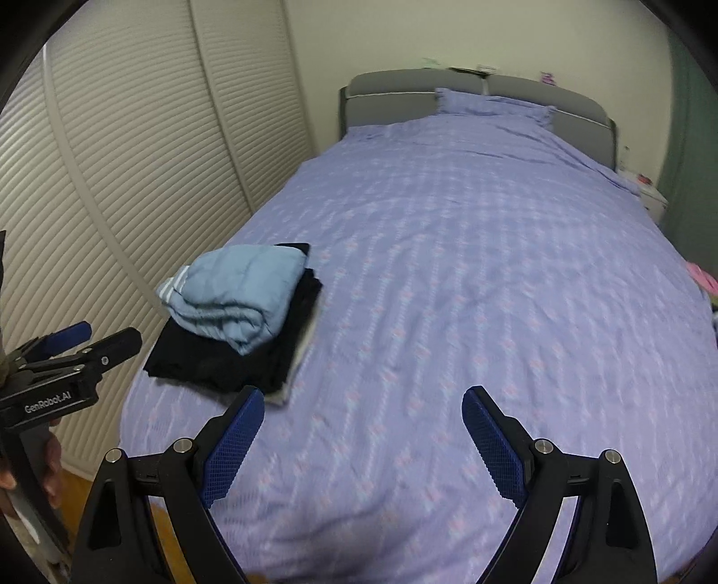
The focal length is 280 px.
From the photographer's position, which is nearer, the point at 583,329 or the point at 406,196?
the point at 583,329

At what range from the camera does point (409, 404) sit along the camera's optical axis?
15.87 inches

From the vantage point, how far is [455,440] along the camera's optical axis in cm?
35.6

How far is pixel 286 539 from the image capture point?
0.947 ft

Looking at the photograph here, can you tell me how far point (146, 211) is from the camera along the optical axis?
0.91 m

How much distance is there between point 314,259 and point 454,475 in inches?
21.12

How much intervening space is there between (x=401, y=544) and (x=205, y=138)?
5.762 ft

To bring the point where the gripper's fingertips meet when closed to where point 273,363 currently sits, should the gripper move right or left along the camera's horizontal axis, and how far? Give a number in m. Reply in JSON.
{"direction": "left", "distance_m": 0.132}

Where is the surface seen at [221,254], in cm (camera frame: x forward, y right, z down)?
(42.5, -24.5, -9.3)

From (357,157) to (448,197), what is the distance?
0.59 m

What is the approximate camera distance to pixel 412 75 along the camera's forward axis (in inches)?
50.81

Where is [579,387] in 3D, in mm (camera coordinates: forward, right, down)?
(354, 372, 135)

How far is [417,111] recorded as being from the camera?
135.9 cm

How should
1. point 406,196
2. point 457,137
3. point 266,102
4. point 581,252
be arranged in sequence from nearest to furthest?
point 581,252 < point 406,196 < point 457,137 < point 266,102

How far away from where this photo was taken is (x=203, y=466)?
6.3 cm

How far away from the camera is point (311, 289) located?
0.49 m

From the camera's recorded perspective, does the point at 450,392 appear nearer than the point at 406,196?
Yes

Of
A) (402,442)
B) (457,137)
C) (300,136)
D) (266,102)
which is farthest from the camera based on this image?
(300,136)

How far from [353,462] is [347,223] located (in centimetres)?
58.2

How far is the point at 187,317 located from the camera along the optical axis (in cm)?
42.2

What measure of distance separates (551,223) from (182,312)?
90.6 centimetres

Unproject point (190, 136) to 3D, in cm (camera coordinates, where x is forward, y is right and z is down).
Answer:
(100.9, -89.3, -88.9)

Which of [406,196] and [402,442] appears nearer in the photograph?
[402,442]

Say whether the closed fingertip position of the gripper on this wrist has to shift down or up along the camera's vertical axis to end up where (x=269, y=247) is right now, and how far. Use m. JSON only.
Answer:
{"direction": "up", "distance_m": 0.140}

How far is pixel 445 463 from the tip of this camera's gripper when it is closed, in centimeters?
30.1

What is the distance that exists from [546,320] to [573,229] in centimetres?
38.5

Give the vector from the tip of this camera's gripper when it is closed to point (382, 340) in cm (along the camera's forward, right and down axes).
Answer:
(35.4, 3.3, 1.9)
